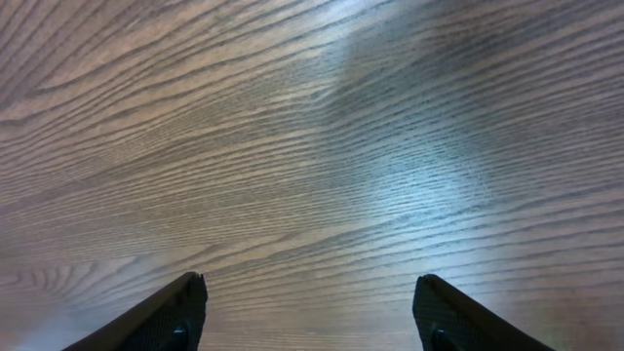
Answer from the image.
Prompt: Straight-line distance, the spot at 455,104 to the spot at 249,37? Measure in inches. Roughly is fine.
Response: Measured in 3D, the distance from the spot at 455,104 to the spot at 249,37 is 4 inches.

Prompt: Straight-line distance, the spot at 254,193 to the spot at 69,169? Measure in inches. Roughly is fine.
Response: Measured in 3D, the distance from the spot at 254,193 to the spot at 69,169 is 7 inches.

Prompt: Straight-line distance, the spot at 266,265 to the spot at 272,328? Measure in inches. Roughly is fine.
Response: Measured in 3D, the distance from the spot at 266,265 to the spot at 272,328 is 4 inches.

